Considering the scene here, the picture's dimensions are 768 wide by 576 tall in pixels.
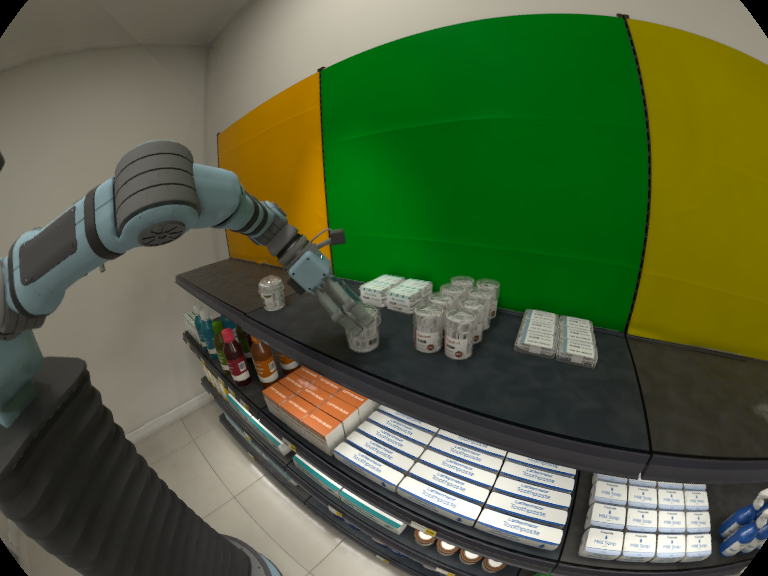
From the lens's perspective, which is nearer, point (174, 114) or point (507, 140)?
point (507, 140)

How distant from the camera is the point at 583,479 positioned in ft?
1.41

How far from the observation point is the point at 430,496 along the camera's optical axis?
456 mm

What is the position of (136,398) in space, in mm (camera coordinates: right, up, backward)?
(-1723, -769, -1261)

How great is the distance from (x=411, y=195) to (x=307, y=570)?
1.53 meters

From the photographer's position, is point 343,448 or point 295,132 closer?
point 343,448

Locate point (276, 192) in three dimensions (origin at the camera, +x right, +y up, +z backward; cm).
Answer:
(-43.4, 38.6, -101.3)

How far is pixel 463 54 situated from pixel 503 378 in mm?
706

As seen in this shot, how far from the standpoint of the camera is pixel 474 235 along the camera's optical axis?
627mm

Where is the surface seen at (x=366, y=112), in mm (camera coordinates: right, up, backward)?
(-50, 500, -676)

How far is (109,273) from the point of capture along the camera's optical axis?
108.7 cm

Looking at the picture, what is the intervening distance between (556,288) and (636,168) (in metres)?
0.33

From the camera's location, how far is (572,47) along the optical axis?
32.7cm

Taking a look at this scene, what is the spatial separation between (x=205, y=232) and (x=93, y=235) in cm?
181.5

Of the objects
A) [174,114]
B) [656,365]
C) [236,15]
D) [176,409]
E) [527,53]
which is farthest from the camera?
[176,409]

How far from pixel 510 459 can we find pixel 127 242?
0.77 metres

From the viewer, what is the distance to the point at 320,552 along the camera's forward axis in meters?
0.82

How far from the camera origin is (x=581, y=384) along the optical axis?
13.94 inches

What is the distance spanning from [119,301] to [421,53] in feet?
6.52

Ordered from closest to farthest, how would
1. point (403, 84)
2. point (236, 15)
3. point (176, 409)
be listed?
point (403, 84), point (236, 15), point (176, 409)

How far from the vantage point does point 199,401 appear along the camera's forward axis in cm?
169.0

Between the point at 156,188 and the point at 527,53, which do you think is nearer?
the point at 156,188

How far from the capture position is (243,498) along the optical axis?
41.26 inches
